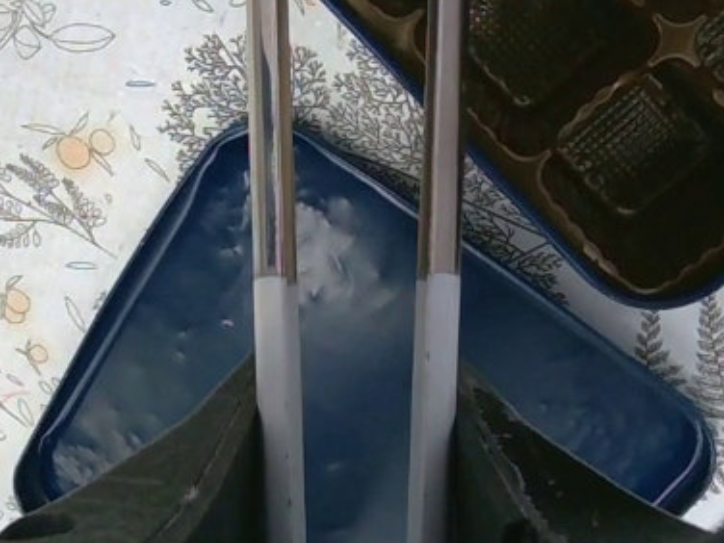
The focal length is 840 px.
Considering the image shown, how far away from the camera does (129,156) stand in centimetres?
26.2

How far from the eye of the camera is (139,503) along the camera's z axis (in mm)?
81

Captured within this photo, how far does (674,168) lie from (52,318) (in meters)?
0.21

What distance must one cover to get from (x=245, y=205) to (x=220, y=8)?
0.06 meters

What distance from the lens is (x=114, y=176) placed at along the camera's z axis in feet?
0.87

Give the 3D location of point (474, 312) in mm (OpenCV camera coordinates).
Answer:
(35, 13, 258)

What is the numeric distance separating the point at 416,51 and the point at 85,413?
186 millimetres

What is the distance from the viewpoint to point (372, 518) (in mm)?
290

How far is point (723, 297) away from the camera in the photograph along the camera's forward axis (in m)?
0.25

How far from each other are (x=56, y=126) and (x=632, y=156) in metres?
0.17

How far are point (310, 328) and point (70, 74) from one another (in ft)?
0.36

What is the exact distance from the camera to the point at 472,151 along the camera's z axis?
0.18m

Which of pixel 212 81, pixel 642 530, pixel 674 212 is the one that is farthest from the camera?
pixel 212 81

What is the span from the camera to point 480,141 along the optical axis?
0.19m

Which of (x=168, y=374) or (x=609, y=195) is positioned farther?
(x=168, y=374)

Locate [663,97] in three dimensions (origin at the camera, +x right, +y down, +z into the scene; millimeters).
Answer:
(81, -47, 224)

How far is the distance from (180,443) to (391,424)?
183mm

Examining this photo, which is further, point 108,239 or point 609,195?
point 108,239

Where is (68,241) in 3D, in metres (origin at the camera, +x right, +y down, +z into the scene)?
(-0.098, -0.010, 0.277)

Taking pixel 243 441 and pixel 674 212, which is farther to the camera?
pixel 674 212

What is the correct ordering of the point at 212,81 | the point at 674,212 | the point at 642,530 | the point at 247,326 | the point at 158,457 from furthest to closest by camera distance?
the point at 247,326
the point at 212,81
the point at 674,212
the point at 158,457
the point at 642,530

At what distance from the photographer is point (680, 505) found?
0.877 feet

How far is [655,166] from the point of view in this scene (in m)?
0.23
